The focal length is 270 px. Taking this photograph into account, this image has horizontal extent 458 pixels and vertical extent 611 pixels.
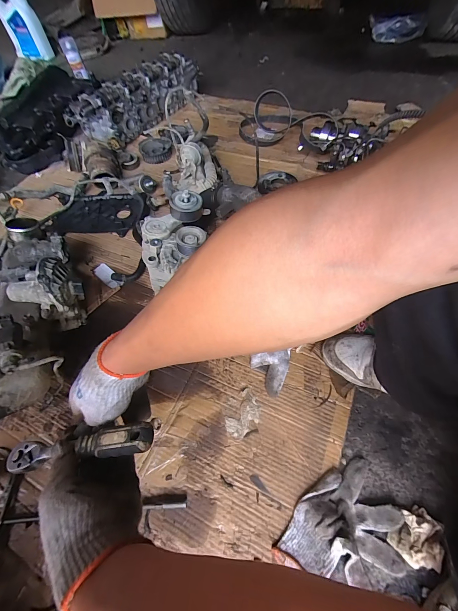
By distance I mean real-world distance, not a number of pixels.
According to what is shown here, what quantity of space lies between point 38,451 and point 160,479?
204mm

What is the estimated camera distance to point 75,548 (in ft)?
0.713

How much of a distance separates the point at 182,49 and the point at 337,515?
224.0 cm

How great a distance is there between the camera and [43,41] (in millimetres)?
1287

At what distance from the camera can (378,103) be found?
106.8 cm

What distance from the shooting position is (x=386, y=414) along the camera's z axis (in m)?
0.498

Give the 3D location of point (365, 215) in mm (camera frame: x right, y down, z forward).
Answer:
(61, -40, 122)

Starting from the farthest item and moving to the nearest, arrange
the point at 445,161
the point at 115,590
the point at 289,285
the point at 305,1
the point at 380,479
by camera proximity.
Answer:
the point at 305,1
the point at 380,479
the point at 115,590
the point at 289,285
the point at 445,161

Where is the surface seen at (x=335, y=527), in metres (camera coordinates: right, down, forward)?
(0.154, 0.321, 0.392)

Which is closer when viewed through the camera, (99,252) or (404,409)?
(404,409)

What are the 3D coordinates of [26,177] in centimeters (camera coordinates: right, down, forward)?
(-65.2, -41.3, 87.3)

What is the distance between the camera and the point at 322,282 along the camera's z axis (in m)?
0.137

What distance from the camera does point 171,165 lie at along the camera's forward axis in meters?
0.900

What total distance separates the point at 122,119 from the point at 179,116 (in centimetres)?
28.2

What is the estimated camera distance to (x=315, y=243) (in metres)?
0.133

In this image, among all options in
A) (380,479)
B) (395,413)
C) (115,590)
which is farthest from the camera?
(395,413)

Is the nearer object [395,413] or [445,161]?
[445,161]

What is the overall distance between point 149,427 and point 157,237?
0.396 m

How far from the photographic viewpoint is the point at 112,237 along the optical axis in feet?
2.420

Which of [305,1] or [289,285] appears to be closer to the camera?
[289,285]

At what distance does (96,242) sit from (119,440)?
601 mm

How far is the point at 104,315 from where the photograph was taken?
61.4cm

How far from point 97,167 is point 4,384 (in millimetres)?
632
